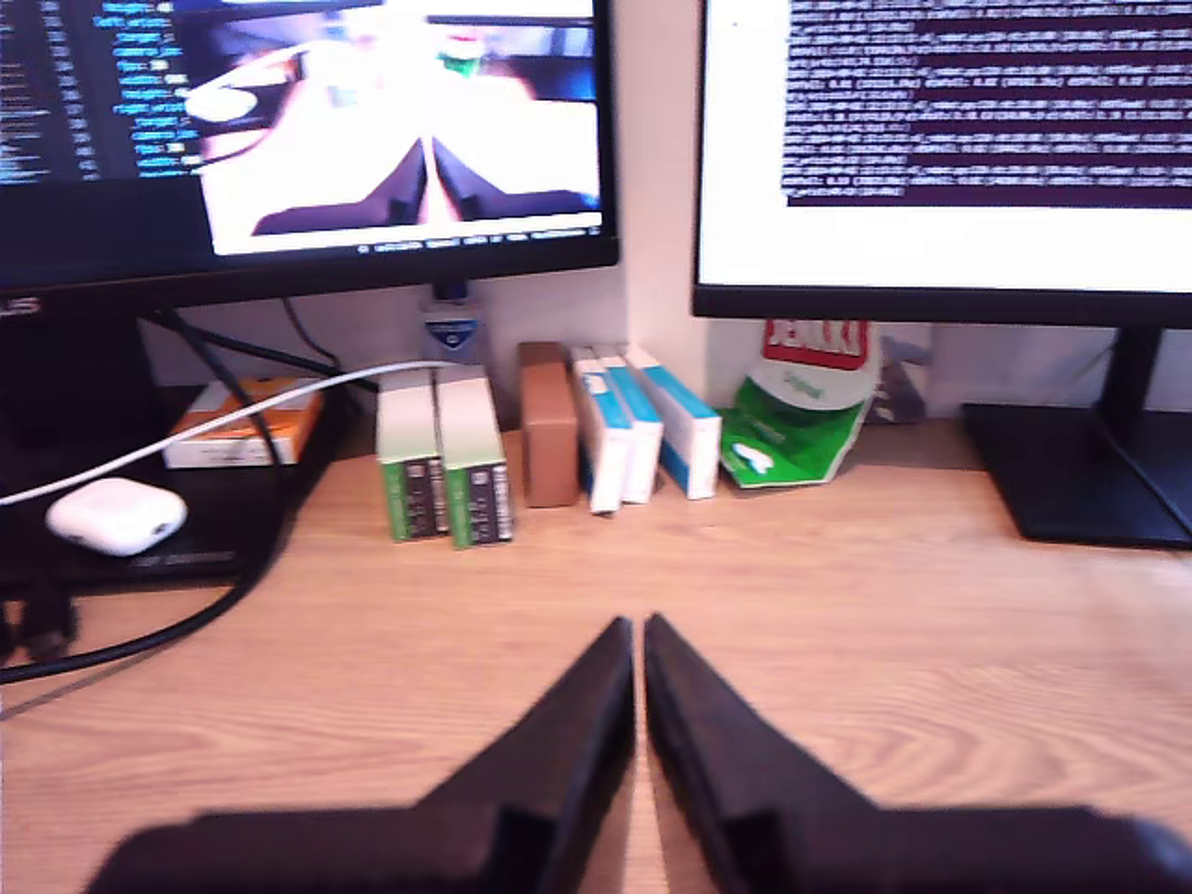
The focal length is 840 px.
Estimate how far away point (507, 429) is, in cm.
59.9
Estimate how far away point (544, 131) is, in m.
0.474
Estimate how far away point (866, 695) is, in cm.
34.7
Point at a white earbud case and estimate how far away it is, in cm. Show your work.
Position in the image: (118, 516)
Edge pixels: (57, 500), (172, 532)
Span in pixels = √((172 − 57)² + (532 − 500)²) = 119 px
Physical span ≈ 5.9 cm
Distance from the camera = focal length × physical span ÷ span in pixels = 840 × 5.9 ÷ 119 = 41.6 cm
